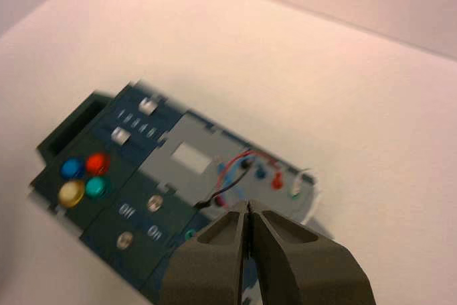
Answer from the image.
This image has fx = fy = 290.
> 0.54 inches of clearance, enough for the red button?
No.
